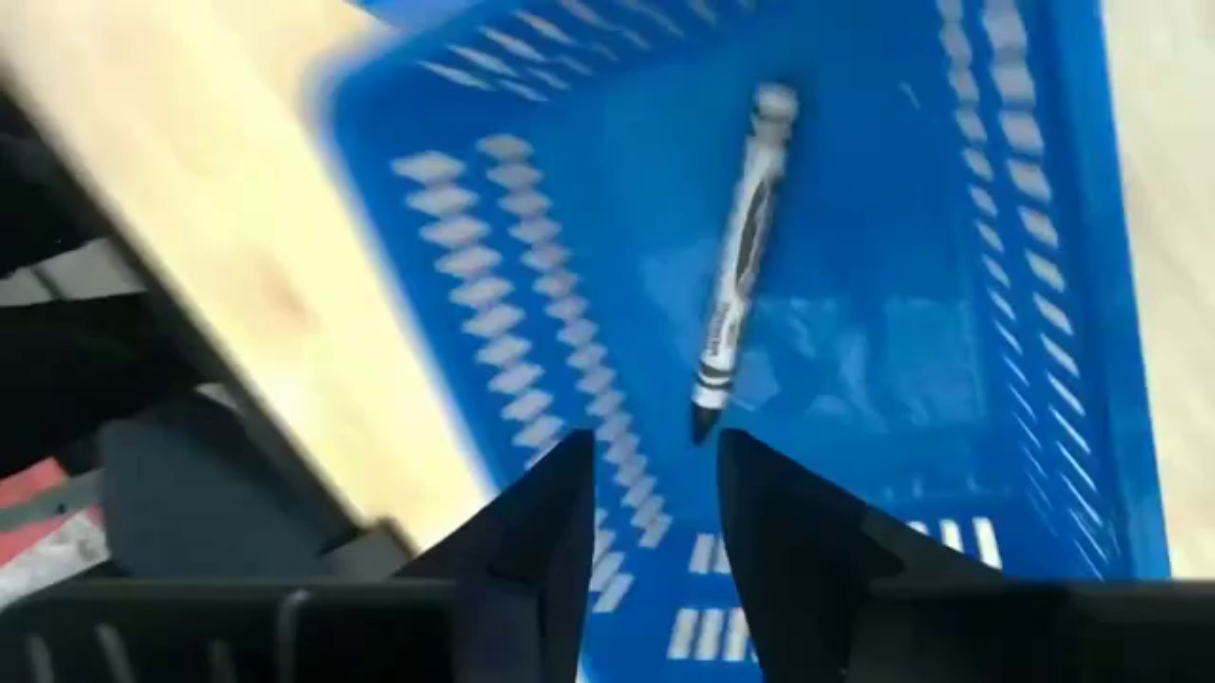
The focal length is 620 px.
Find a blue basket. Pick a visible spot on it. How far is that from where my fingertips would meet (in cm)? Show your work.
Where the fingertips would meet: pixel (661, 451), depth ≈ 10.9 cm
Blue basket: pixel (542, 126), depth ≈ 15.2 cm
Forward = object depth - fingertip depth = 15.2 - 10.9 = 4.3 cm
Right of the fingertips ≈ -2.5 cm
Down from the fingertips ≈ -7.3 cm
Straight-line distance = sqrt(forward^2 + right^2 + down^2) = sqrt(4.3^2 + (-2.5)^2 + (-7.3)^2) = 8.8 cm
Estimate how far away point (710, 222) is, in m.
0.148
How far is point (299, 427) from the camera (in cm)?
24.7
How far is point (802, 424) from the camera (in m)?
0.159
